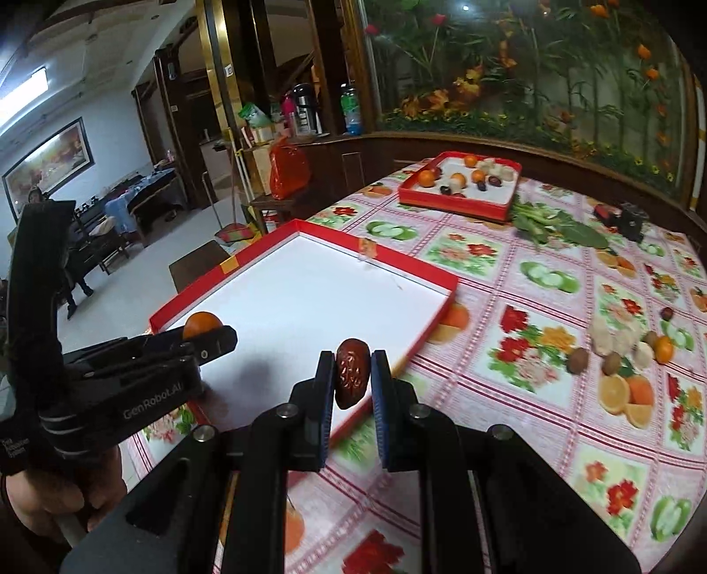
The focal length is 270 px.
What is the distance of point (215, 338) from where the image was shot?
0.158 metres

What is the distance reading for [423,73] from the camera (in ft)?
3.308

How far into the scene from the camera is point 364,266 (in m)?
0.337

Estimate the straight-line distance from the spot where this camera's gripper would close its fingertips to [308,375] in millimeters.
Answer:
111

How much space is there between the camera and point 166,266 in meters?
2.178

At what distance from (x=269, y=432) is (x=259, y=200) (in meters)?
1.643

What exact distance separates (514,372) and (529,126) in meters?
1.289

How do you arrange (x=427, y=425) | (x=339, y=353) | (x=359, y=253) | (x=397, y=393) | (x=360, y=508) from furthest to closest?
(x=359, y=253), (x=360, y=508), (x=339, y=353), (x=397, y=393), (x=427, y=425)

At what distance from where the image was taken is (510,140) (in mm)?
972

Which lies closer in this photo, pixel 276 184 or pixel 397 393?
pixel 397 393

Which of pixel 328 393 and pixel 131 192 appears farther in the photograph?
pixel 131 192

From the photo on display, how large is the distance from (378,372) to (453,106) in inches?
55.10

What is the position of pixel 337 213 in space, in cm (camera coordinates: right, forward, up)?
(-2.3, 46.2, 13.6)

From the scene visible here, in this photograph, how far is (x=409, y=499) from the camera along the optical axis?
140 millimetres

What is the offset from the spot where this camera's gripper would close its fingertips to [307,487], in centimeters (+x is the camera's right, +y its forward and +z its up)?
(-3.1, 2.6, -10.3)

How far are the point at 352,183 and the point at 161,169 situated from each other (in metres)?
3.515

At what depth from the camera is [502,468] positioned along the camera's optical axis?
0.172ft

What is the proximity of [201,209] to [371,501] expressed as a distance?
3937 millimetres

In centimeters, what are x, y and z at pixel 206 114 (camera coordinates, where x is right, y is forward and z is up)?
(-256.4, 358.0, 314.4)

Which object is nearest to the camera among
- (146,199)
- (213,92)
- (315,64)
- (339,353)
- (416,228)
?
(339,353)

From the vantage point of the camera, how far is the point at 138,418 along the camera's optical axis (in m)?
0.072

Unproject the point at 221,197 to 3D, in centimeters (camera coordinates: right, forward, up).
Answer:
(-185.0, 344.2, 134.6)

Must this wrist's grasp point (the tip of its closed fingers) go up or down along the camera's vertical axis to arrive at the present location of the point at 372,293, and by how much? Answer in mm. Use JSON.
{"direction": "up", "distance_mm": 34}

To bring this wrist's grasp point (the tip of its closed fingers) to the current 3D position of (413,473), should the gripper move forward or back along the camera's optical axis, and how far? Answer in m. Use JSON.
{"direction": "forward", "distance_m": 0.026}

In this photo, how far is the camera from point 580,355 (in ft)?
0.562

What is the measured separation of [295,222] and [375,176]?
1241mm
